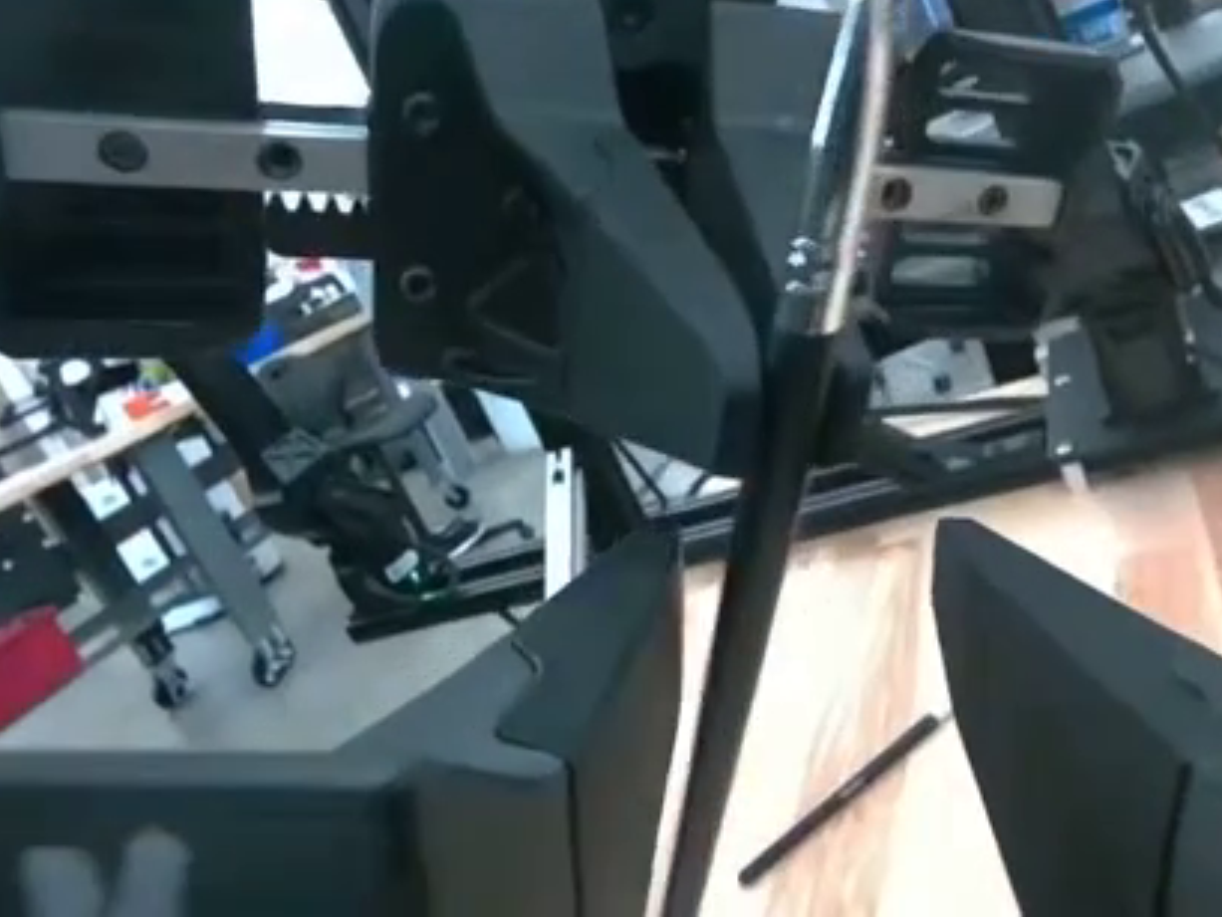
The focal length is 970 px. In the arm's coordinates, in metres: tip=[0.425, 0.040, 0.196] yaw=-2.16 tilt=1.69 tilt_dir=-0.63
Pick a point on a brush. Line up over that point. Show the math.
Brush: at (775, 440)
Going straight down, the gripper lands at: (808, 548)
Gap right in the image ≈ 0.001 m
Gap up in the image ≈ -0.007 m, ignoring height (the point only appears above the landing spot because of the viewpoint)
Image right, in the arm's axes = (cos(yaw), sin(yaw)) = (cos(-2.16), sin(-2.16)) = (-0.556, -0.831)
Image up, in the arm's axes = (-sin(yaw), cos(yaw)) = (0.831, -0.556)
Move = gap right × image right + gap up × image up = 0.001 × (-0.556, -0.831) + (-0.007) × (0.831, -0.556) = (-0.006, 0.003) m
Goal = tip + move = (0.425, 0.040) + (-0.006, 0.003) = (0.419, 0.043) m
Length of the move = √((-0.006)² + 0.003²) = 0.007 m
Already lined up (within 0.02 m)? 0.007 < 0.02, so yes
